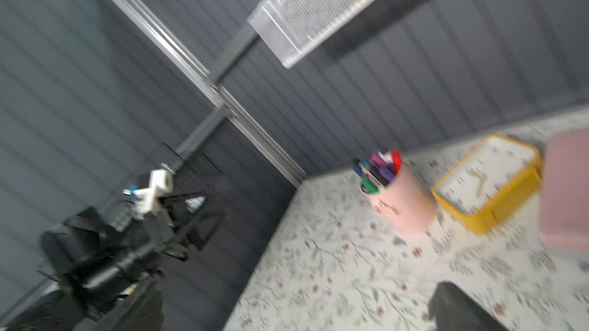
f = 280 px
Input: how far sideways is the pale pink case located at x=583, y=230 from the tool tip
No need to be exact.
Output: 31 cm to the right
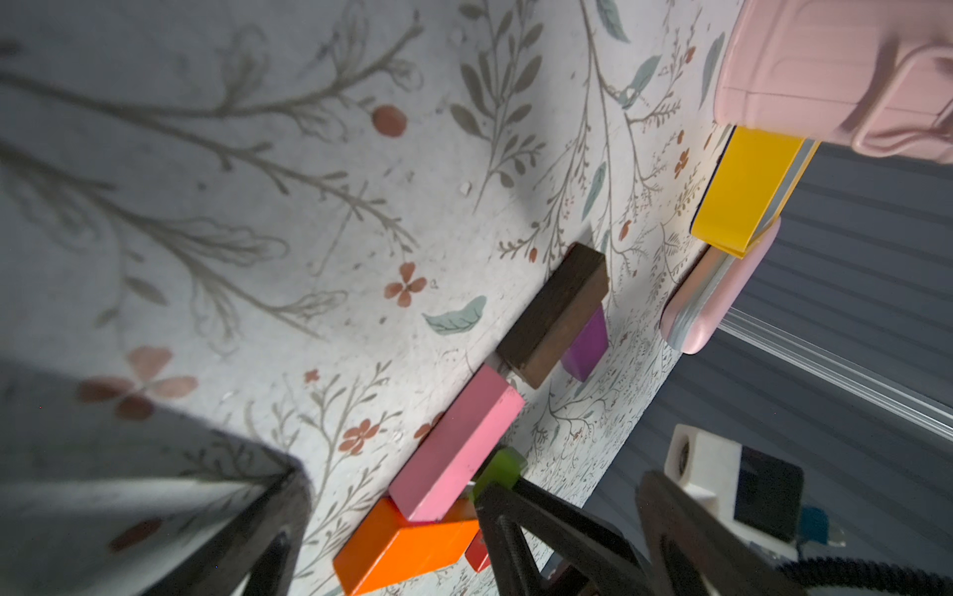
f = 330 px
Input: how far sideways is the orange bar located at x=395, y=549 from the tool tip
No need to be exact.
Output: 3 cm to the left
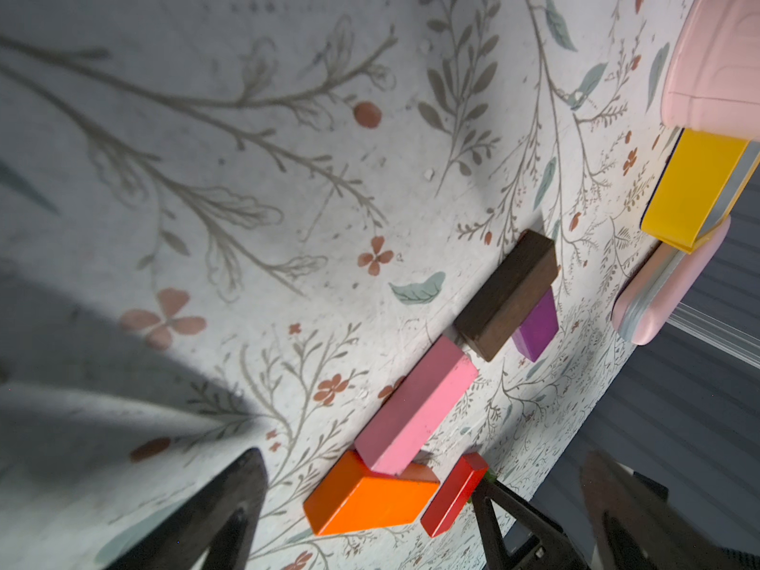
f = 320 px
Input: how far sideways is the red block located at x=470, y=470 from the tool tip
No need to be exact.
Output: 3 cm to the right
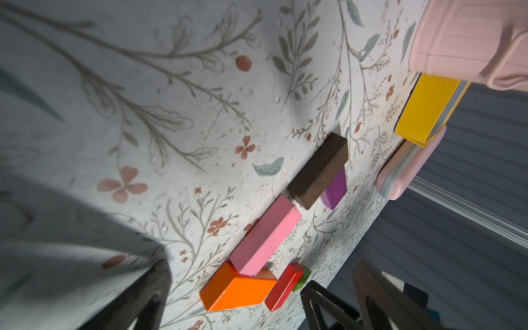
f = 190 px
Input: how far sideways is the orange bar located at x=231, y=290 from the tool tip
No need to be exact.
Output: 2 cm to the left
